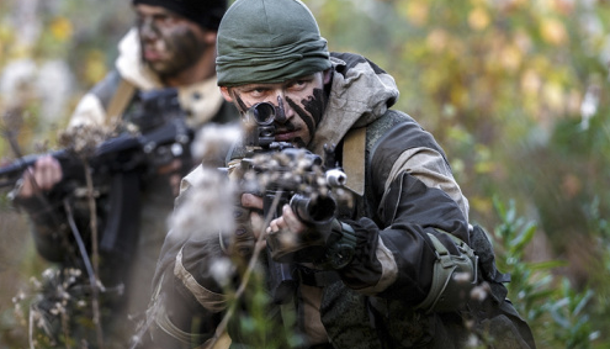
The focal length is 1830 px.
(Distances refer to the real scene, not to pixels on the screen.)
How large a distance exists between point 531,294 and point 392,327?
196 centimetres

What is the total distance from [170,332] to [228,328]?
192 mm

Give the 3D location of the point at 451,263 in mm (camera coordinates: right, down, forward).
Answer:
(379, 229, 4725)

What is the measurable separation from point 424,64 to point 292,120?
11.8 metres

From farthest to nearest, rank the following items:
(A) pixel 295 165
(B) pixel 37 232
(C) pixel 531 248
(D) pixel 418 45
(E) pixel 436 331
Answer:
(D) pixel 418 45
(C) pixel 531 248
(B) pixel 37 232
(E) pixel 436 331
(A) pixel 295 165

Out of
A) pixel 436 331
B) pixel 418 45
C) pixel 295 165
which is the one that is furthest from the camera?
pixel 418 45

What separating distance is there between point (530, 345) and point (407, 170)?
0.71m

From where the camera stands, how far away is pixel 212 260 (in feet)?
16.7

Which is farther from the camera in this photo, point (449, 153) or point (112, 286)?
point (449, 153)

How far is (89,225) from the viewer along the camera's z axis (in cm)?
856

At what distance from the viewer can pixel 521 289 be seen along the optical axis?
6854 millimetres

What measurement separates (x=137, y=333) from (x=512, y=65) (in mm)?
10405

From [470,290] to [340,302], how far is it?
16.4 inches

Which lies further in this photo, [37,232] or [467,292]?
[37,232]

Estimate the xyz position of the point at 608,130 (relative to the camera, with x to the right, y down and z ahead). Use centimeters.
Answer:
(115, -17, 694)

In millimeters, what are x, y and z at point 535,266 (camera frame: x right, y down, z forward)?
(860, 345, 6835)

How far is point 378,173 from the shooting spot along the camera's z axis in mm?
5231

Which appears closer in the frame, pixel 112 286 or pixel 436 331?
pixel 436 331

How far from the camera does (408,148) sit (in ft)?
16.9

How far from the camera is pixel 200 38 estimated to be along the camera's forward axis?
9.03 metres

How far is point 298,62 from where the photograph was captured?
16.9ft

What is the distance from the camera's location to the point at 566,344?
7033 millimetres

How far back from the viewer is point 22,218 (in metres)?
8.76
